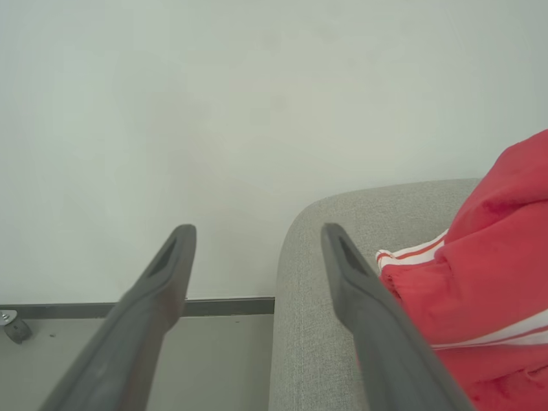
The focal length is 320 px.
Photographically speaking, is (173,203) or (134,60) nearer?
(134,60)

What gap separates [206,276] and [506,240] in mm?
582

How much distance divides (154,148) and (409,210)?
39.7cm

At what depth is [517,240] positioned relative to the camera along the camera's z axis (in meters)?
0.158

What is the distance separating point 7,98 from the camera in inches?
19.71

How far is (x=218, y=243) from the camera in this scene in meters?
0.612

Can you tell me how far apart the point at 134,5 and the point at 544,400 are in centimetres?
56.1

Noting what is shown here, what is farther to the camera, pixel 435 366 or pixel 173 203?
pixel 173 203

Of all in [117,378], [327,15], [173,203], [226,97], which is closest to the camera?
[117,378]

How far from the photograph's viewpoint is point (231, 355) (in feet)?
2.074

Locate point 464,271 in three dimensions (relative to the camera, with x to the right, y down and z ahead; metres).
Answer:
(0.099, 0.034, 0.162)

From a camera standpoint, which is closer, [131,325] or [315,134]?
[131,325]

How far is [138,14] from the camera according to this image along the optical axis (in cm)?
42.6

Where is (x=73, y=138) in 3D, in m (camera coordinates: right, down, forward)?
(-0.334, -0.112, 0.527)

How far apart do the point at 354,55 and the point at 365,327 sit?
16.73 inches

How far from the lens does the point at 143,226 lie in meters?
0.608

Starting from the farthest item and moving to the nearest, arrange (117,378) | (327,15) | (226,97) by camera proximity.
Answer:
1. (226,97)
2. (327,15)
3. (117,378)

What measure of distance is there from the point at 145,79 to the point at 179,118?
2.77 inches

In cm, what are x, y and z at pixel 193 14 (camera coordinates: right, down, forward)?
(-10.5, -24.7, 42.1)

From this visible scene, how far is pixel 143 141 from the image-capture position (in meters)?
0.519

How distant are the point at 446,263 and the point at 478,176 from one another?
389mm

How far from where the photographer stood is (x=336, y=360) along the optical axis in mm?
236

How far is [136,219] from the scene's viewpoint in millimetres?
599
